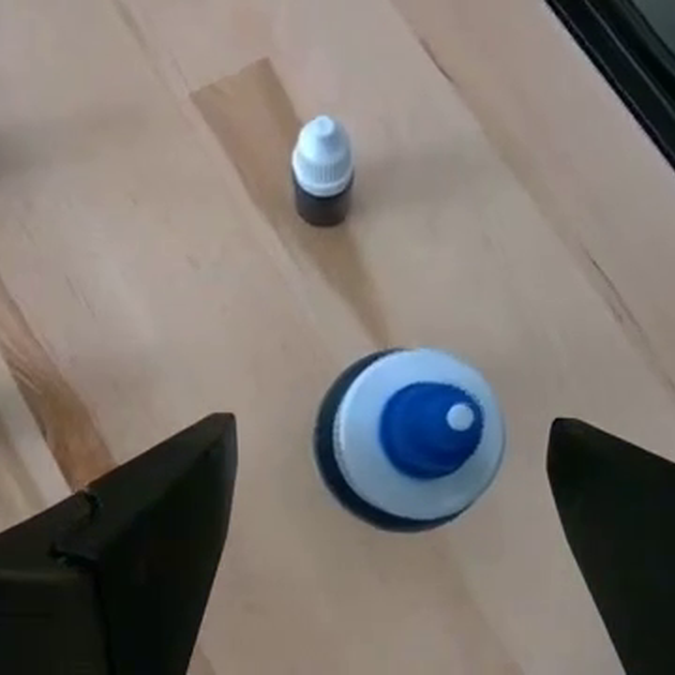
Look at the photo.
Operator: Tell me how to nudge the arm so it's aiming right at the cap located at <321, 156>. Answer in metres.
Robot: 0.018 m left, then 0.047 m up
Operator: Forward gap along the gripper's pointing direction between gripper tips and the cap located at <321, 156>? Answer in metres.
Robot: about 0.074 m
